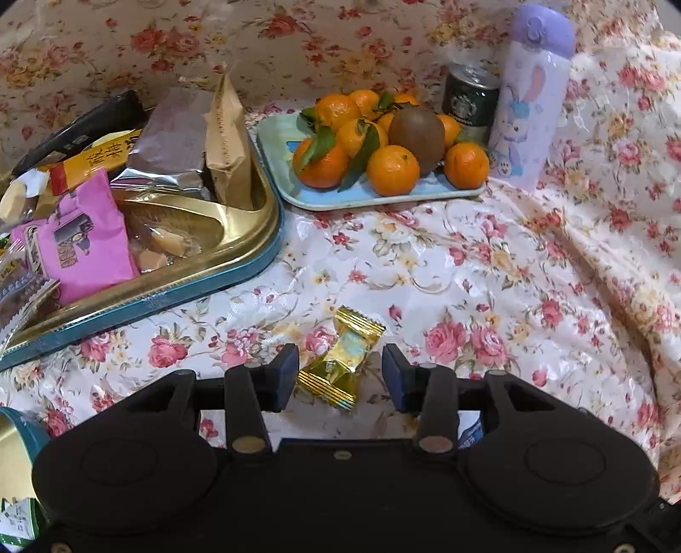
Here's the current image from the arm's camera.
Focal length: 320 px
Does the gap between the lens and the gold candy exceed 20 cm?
No

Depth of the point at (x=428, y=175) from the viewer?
It's about 26.0 cm away.

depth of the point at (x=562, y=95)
About 20.1 cm from the camera.

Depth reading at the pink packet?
Its depth is about 14.3 cm.

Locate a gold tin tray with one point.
(x=259, y=238)

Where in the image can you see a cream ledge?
I can't spot any cream ledge.

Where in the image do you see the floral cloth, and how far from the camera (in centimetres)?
(x=489, y=264), 21.9 cm

